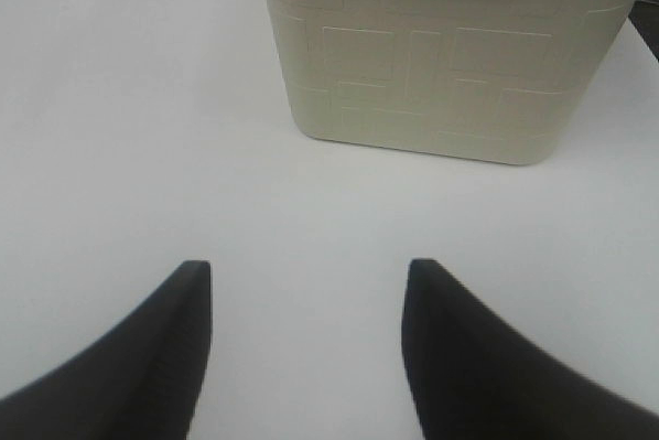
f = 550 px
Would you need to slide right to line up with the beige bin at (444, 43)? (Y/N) Y.
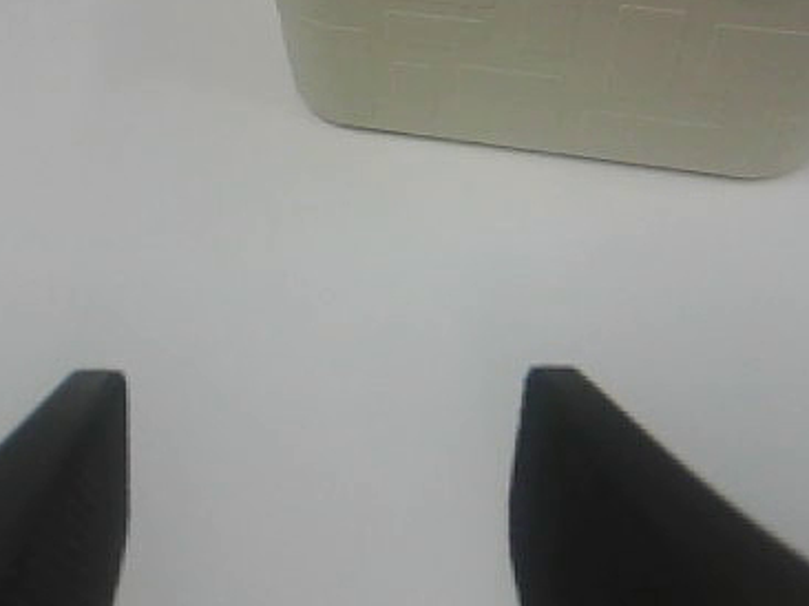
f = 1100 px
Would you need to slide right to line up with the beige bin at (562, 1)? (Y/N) Y.
